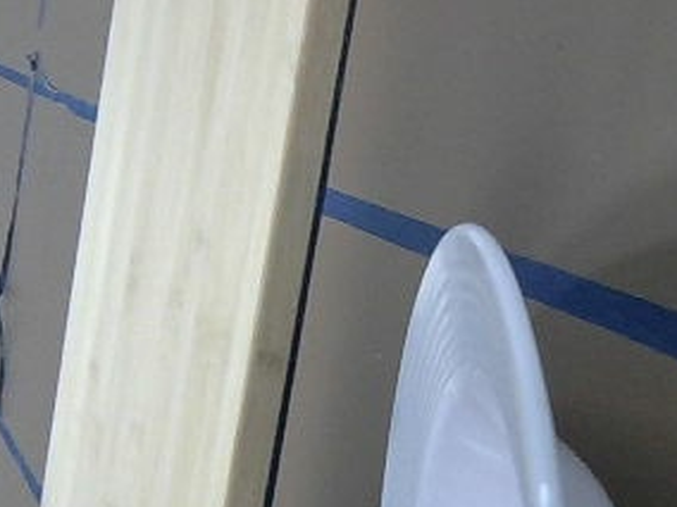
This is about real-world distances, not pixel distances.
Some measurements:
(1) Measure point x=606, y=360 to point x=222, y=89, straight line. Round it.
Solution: Around 9 inches.
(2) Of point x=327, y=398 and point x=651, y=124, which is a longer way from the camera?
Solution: Point x=327, y=398 sits farther back.
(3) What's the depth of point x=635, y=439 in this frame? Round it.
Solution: I'd estimate 10 inches.
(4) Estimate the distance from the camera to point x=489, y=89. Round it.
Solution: Its depth is about 12 inches.
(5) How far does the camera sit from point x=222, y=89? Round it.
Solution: Roughly 17 inches from the viewpoint.
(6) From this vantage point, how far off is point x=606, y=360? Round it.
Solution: Roughly 10 inches.
